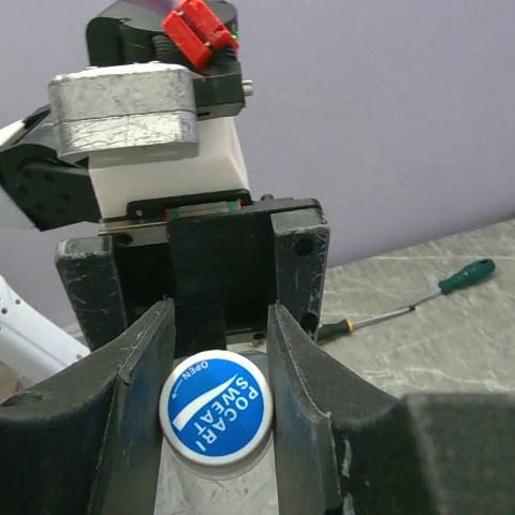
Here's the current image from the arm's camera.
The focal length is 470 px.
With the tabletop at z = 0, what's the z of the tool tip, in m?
0.456 m.
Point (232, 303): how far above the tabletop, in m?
0.416 m.
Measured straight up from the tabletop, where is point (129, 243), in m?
0.459 m.
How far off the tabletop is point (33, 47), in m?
0.453 m.
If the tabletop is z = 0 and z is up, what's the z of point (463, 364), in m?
0.000 m.
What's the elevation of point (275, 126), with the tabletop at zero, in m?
0.267 m.
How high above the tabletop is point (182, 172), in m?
0.479 m.
